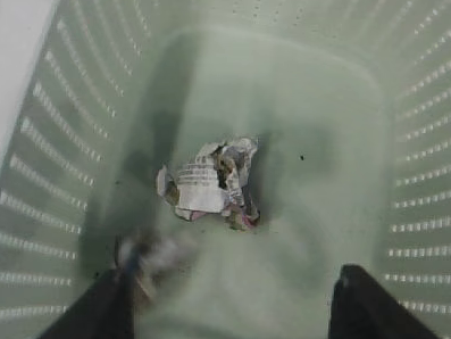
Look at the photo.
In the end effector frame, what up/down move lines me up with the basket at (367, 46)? Up: 1.6 centimetres
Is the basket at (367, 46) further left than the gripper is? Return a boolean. False
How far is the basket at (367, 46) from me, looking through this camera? 26.3 centimetres
